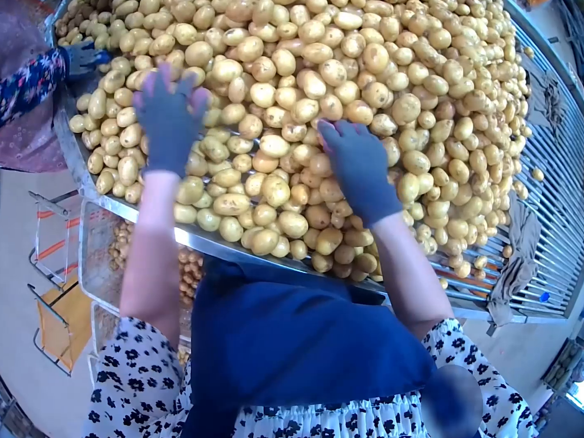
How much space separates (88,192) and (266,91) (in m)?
0.387

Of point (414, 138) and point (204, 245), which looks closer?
point (414, 138)

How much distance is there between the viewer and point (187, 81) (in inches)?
11.91

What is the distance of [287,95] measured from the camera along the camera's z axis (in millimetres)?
352

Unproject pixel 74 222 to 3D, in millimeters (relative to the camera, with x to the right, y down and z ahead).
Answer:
(-709, 24, 594)

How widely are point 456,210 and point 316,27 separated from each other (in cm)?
44.8

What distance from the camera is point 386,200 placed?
12.28 inches

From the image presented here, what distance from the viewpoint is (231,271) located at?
39.2 cm

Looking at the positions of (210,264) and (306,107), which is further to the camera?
(210,264)

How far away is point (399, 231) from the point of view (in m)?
0.306

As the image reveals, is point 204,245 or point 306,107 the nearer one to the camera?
point 306,107

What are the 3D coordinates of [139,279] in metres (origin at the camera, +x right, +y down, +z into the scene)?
(-0.187, 0.075, 0.264)

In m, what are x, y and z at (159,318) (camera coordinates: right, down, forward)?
(-0.168, 0.126, 0.269)

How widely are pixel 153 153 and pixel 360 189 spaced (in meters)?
0.271

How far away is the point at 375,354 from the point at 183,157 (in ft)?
0.999

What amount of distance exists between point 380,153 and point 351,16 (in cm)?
23.9

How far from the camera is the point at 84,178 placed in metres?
0.368

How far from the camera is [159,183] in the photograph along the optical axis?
0.268m

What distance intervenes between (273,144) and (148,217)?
211 mm

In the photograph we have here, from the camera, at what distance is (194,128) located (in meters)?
0.308

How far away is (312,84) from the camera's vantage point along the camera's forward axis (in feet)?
1.067
